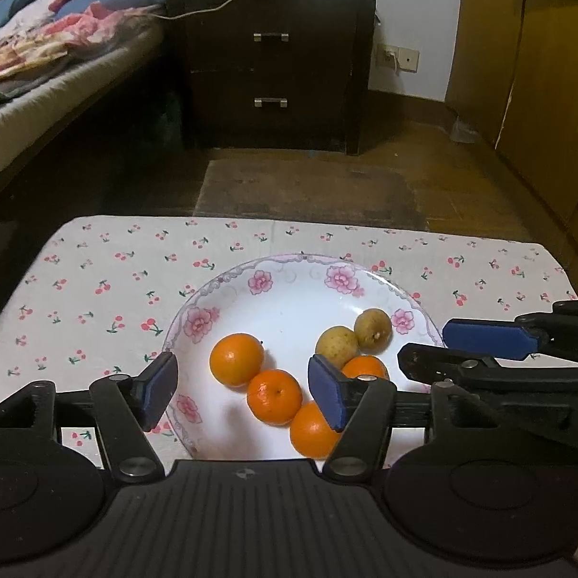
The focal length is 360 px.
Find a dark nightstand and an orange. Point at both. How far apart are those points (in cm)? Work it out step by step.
Dark nightstand: pixel (276, 66), depth ~ 84.7 cm
Orange: pixel (273, 394), depth ~ 19.8 cm
Offset in the image plane ~ 64.9 cm
Depth offset = 84.7 - 19.8 = 64.9 cm
Total distance = sqrt(offset in the image plane**2 + depth offset**2) = sqrt(64.9**2 + 64.9**2) = 91.8 cm
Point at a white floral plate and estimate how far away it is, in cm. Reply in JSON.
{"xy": [284, 301], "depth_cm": 27.3}
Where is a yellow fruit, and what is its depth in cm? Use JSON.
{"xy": [371, 325], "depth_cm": 23.0}
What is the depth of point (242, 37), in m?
0.792
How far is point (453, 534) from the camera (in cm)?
3.8
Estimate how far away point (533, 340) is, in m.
0.124
